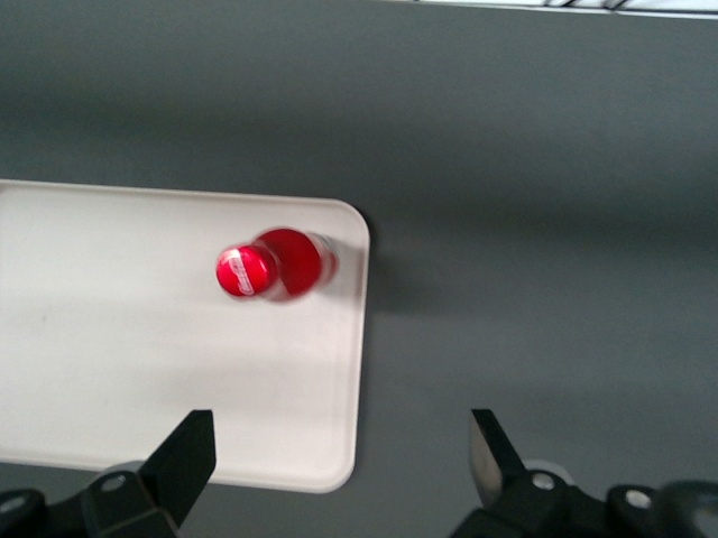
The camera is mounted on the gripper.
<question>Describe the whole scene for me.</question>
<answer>A white tray with rounded corners sits on the left side of a plain dark grey surface, cut off by the left edge of the view. A small bottle with a red cap and red label stands near the tray's upper right corner. Black gripper fingers poke in at the bottom left and bottom right.</answer>
<question>What depth does the camera see the tray at (136, 371) at, in centimetres?</question>
<answer>41.0</answer>
<question>What's the depth to the surface at (465, 300), in centimetres?</question>
<answer>39.7</answer>
<question>Find the real distance, not the image one, between the surface at (465, 300) and the tray at (136, 371). In centimetres, please.</question>
<answer>31.8</answer>
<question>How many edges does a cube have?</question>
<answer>12</answer>
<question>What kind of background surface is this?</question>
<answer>Plain dark grey surface</answer>
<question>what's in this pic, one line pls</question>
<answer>A wrist-camera view of a red-capped bottle on a white tray, with black gripper fingers at the bottom of the frame.</answer>
<question>How far into the scene is the surface at (635, 44), counting from the camera, in centimetres?</question>
<answer>38.3</answer>
